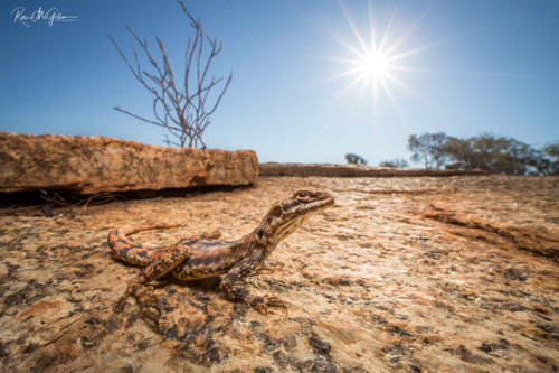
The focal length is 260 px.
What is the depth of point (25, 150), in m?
0.162
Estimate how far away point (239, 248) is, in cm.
11.3
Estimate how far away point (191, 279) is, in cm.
10.6
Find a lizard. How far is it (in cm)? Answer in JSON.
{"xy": [212, 255], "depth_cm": 10.9}
